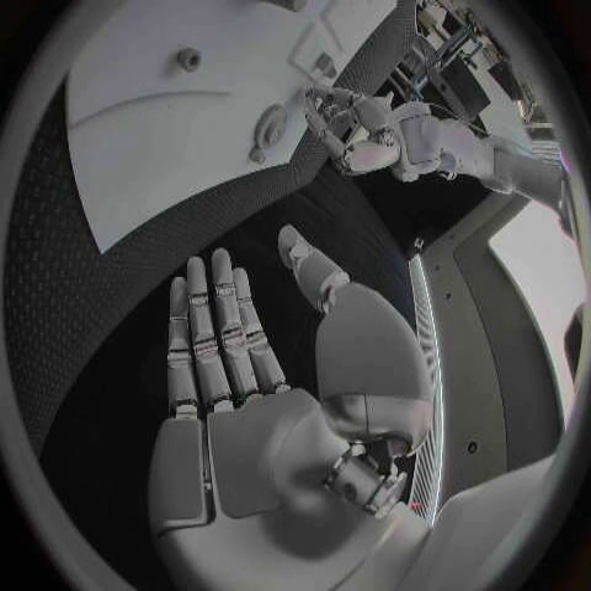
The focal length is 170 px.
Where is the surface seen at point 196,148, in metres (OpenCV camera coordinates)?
(-0.101, -0.124, 0.130)

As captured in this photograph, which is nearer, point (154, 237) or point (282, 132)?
point (154, 237)

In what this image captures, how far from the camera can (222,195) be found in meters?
0.247

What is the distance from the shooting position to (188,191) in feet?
0.544

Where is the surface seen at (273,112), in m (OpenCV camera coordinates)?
(-0.024, -0.200, 0.172)

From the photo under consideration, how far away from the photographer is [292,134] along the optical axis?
265 millimetres

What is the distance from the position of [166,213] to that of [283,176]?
0.325 m

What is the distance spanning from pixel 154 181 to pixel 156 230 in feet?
0.232

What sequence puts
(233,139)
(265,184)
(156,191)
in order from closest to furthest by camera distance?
(156,191), (233,139), (265,184)

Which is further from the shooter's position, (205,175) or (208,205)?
(208,205)

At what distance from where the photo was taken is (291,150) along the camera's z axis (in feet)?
1.034

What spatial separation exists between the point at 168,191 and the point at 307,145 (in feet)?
1.216

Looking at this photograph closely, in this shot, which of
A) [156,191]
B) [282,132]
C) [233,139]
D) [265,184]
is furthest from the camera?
[265,184]

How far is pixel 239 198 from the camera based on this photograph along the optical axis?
0.991 ft

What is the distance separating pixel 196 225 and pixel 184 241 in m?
0.030

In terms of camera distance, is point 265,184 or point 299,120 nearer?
point 299,120

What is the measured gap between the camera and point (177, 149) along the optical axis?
112mm

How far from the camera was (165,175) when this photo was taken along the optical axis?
0.121 metres

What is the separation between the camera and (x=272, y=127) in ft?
0.616

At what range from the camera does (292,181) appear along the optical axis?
19.24 inches

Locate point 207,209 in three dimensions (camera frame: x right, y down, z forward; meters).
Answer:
(-0.139, -0.112, 0.238)

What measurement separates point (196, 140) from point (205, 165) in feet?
0.120

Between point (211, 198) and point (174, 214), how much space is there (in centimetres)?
6.8
